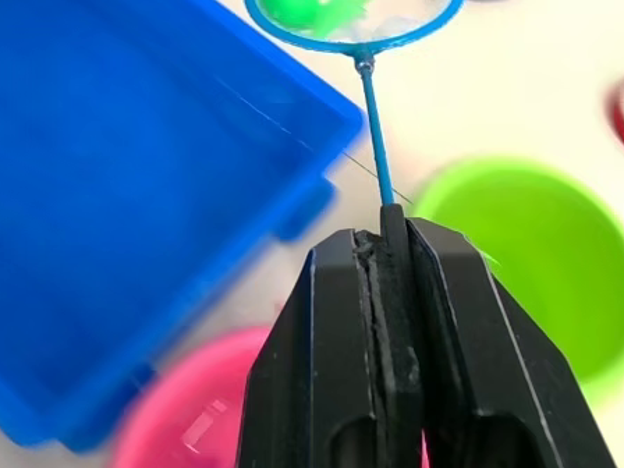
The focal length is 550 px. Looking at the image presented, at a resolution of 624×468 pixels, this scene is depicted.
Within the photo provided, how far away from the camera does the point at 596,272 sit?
0.846 ft

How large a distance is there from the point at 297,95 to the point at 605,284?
0.582 feet

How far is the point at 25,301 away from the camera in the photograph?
10.51 inches

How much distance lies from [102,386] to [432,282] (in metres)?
0.17

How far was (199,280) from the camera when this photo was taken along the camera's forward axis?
233 millimetres

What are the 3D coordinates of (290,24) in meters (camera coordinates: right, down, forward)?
(-0.007, -0.071, 0.181)

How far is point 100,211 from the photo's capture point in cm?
29.4

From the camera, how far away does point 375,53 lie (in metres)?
0.17

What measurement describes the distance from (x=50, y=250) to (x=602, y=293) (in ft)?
0.90

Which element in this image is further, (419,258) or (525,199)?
(525,199)

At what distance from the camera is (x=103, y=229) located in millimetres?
290

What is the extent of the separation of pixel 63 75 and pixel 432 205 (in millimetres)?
231

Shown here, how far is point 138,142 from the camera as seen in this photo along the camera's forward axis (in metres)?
0.31

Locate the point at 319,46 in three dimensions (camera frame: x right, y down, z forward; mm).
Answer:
(3, -61, 175)

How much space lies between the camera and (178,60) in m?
0.33

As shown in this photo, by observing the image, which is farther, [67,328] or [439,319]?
[67,328]

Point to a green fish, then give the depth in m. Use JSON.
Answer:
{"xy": [307, 0], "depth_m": 0.185}
